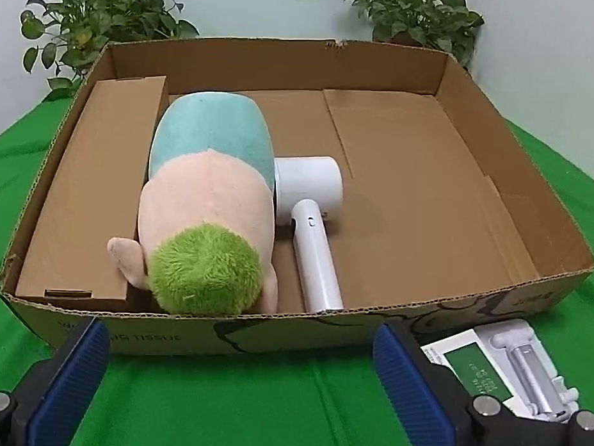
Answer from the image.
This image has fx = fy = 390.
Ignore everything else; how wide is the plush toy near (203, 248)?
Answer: about 0.086 metres
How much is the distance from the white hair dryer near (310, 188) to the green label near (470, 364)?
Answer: about 0.184 metres
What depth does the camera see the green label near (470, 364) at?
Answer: about 0.229 metres
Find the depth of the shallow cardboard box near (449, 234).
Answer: about 0.334 metres
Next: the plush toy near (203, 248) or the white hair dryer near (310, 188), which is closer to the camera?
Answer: the plush toy
